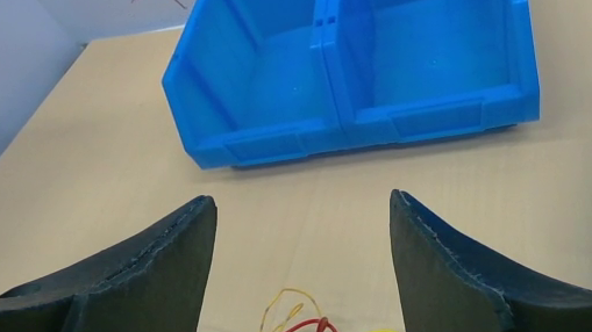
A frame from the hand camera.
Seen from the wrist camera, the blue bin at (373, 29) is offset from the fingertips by 2.8 inches right.
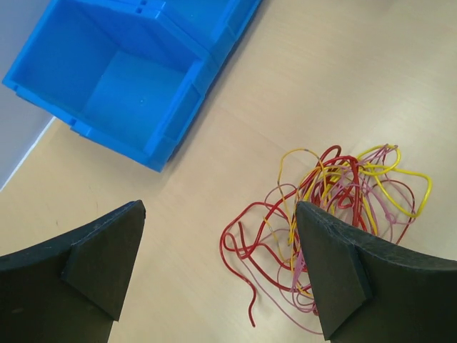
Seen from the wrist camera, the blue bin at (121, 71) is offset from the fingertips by 6.7 inches left.
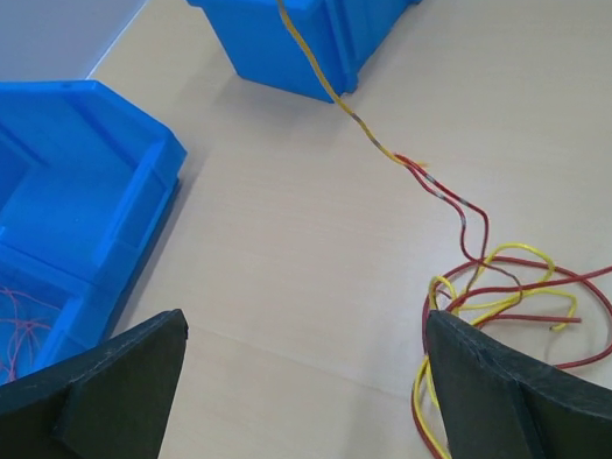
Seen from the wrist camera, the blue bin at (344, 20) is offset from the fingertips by 1.0 inches right.
